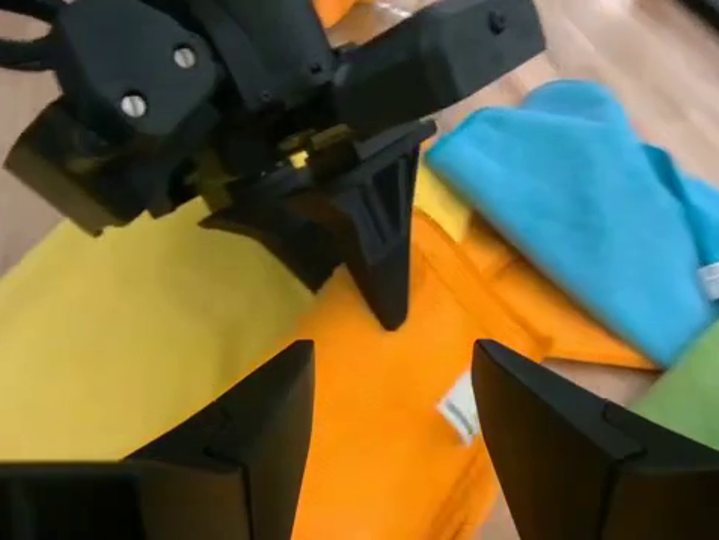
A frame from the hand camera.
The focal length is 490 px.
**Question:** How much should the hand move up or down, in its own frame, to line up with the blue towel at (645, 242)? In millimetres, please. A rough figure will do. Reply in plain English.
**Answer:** Move 27 mm down.

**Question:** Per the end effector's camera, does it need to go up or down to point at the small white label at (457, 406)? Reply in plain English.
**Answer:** Camera frame says down.

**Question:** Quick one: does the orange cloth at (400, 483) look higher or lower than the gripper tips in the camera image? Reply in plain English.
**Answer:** The orange cloth at (400, 483) is lower in the camera image.

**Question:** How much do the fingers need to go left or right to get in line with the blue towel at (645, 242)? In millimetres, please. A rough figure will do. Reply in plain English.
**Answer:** Best guess: 156 mm to the right.

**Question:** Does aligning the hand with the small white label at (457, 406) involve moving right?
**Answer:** Yes

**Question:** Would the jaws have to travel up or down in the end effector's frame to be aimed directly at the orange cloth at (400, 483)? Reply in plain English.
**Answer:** It's down.

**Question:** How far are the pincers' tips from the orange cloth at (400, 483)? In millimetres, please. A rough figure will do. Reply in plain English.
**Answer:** About 112 mm from the orange cloth at (400, 483).

